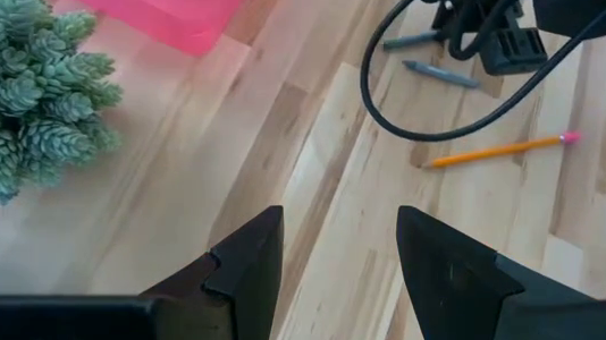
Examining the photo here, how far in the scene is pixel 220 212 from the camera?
1.063ft

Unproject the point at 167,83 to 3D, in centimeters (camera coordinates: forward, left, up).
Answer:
(34.2, 12.6, 8.1)

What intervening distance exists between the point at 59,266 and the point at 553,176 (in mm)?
475

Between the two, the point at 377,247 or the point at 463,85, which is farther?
the point at 463,85

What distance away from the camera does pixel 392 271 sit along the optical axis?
335 mm

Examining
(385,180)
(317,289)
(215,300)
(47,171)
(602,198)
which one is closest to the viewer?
(215,300)

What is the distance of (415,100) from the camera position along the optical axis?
37.9 cm

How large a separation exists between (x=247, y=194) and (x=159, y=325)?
0.297 m

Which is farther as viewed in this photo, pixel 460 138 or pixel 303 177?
pixel 460 138

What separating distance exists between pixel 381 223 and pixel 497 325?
288 millimetres

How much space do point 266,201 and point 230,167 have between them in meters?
0.044

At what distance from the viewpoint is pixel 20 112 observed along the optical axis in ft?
0.690

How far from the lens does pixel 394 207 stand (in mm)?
349

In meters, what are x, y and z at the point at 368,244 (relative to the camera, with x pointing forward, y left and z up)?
(0.337, -0.060, -0.068)

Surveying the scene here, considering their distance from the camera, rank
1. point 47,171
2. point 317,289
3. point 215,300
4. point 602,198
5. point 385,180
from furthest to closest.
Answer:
point 602,198 → point 385,180 → point 317,289 → point 47,171 → point 215,300

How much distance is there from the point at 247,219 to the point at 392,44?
0.778 feet

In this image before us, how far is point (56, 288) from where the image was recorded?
292mm

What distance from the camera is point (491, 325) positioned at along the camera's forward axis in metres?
0.061

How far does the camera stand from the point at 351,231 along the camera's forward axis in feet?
1.108

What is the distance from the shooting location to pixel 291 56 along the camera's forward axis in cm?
36.9

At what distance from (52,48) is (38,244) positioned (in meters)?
0.165

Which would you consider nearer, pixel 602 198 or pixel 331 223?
pixel 331 223

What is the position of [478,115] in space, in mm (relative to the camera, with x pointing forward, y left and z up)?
(387, -188, 59)
